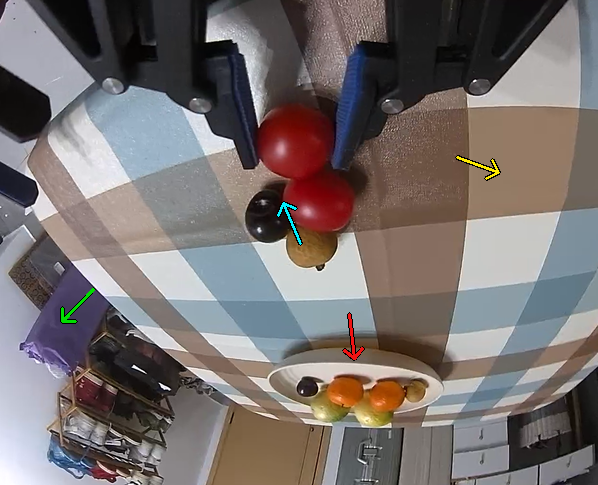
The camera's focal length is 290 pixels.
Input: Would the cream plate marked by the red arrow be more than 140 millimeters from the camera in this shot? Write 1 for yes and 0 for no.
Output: 1
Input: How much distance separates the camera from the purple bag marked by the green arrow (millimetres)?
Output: 962
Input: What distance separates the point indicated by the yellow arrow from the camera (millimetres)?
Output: 120
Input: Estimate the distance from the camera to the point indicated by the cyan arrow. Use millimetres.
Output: 135
